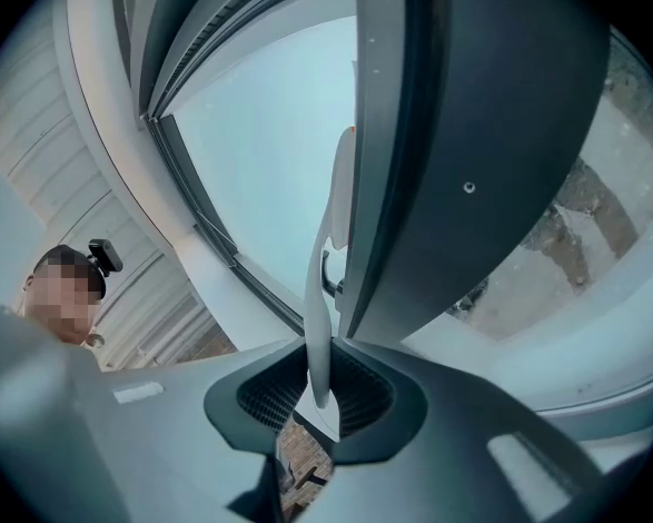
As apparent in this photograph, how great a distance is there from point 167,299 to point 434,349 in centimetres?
238.0

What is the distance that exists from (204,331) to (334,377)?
2256 millimetres

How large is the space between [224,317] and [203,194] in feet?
2.02

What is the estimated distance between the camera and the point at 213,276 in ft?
3.06

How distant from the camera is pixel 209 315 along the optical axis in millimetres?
1632

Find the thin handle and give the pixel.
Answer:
(325, 274)

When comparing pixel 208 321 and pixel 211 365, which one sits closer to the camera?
pixel 211 365

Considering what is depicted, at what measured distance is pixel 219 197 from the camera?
548 mm

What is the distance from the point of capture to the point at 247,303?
0.83m

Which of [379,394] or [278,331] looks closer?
[379,394]

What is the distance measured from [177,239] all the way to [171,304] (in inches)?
36.07

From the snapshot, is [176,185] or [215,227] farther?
[215,227]

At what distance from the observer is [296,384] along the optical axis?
89 mm

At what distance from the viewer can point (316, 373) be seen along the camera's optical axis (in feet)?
0.31

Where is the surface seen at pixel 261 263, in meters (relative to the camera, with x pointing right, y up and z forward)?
(-0.296, -0.008, 0.742)

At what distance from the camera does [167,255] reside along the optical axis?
121.4 cm

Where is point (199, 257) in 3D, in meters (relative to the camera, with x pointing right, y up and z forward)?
(-0.905, 0.023, 1.032)

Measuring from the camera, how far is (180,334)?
1.40 metres
